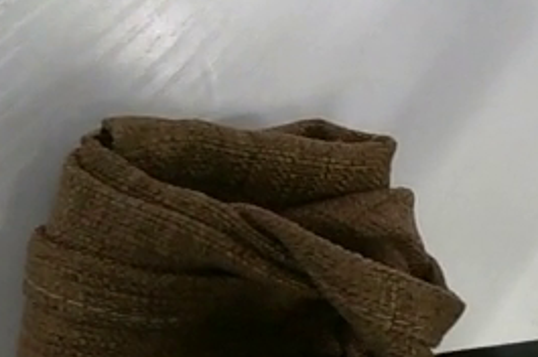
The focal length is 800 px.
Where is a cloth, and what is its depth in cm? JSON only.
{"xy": [206, 252], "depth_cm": 11.8}
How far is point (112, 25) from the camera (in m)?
0.135
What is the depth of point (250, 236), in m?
0.119
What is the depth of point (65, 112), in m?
0.133
